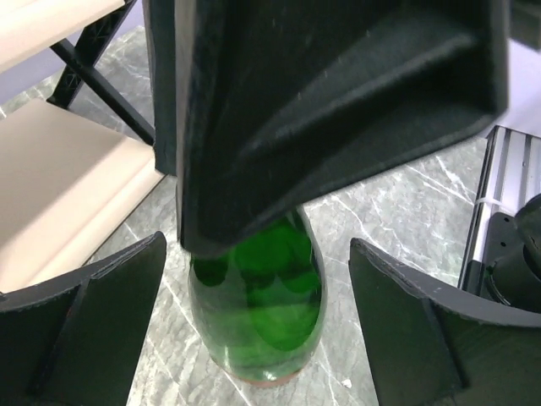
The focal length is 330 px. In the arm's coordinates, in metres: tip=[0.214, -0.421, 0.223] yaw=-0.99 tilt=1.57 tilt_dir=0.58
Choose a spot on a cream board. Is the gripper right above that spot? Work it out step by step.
Cream board: at (73, 177)
Spot straight below the gripper: (256, 364)
Offset right in the image ≈ -0.233 m
Offset up in the image ≈ 0.199 m
Image right, in the arm's axes = (cos(yaw), sin(yaw)) = (cos(-0.99), sin(-0.99)) = (0.549, -0.836)
Image up, in the arm's axes = (-sin(yaw), cos(yaw)) = (0.836, 0.549)
Move = offset right × image right + offset up × image up = -0.233 × (0.549, -0.836) + 0.199 × (0.836, 0.549) = (0.038, 0.304) m
Goal = tip + move = (0.214, -0.421) + (0.038, 0.304) = (0.252, -0.117) m
Distance to move = √(0.038² + 0.304²) = 0.306 m
Lined up (within 0.02 m)? 0.306 ≥ 0.02, so no
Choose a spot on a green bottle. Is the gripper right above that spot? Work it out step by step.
Green bottle: at (258, 298)
Spot straight below the gripper: (256, 364)
Offset right in the image ≈ 0.001 m
Offset up in the image ≈ -0.027 m, after correcting for the viewing angle (in raw pixels, the point is above the landing spot)
Image right, in the arm's axes = (cos(yaw), sin(yaw)) = (cos(-0.99), sin(-0.99)) = (0.549, -0.836)
Image up, in the arm's axes = (-sin(yaw), cos(yaw)) = (0.836, 0.549)
Move = offset right × image right + offset up × image up = 0.001 × (0.549, -0.836) + (-0.027) × (0.836, 0.549) = (-0.022, -0.016) m
Goal = tip + move = (0.214, -0.421) + (-0.022, -0.016) = (0.192, -0.437) m
Distance to move = √((-0.022)² + (-0.016)²) = 0.027 m
Lined up (within 0.02 m)? 0.027 ≥ 0.02, so no
